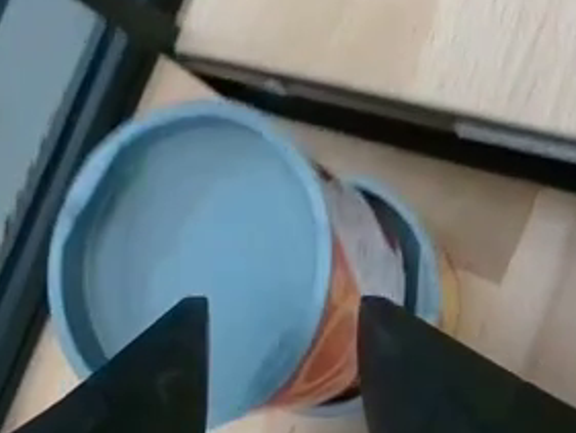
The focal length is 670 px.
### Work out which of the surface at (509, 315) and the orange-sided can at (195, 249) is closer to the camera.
Going with the orange-sided can at (195, 249).

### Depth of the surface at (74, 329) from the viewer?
Maybe 127 mm.

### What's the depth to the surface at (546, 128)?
The depth is 151 mm.

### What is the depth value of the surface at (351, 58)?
Looks like 173 mm.

